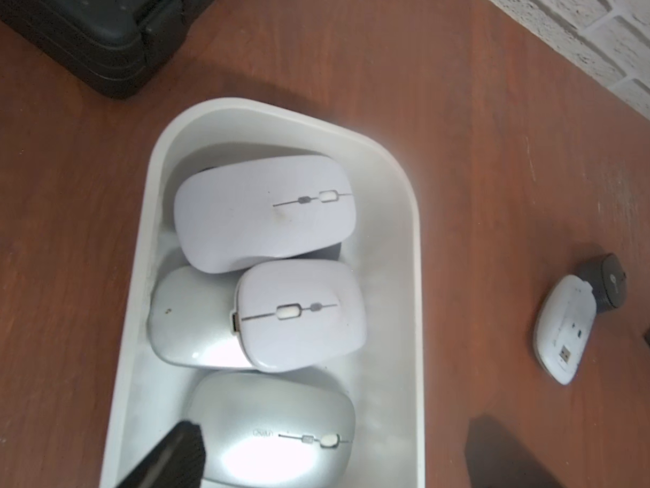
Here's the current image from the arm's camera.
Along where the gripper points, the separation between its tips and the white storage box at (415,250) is 14.0 centimetres.
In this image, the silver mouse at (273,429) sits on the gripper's left.
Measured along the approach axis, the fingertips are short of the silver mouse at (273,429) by 7.5 centimetres.
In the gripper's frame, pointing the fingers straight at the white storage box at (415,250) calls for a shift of 5.0 centimetres right and 3.2 centimetres down.
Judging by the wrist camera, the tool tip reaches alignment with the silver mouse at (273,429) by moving down.
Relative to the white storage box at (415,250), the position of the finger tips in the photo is lower.
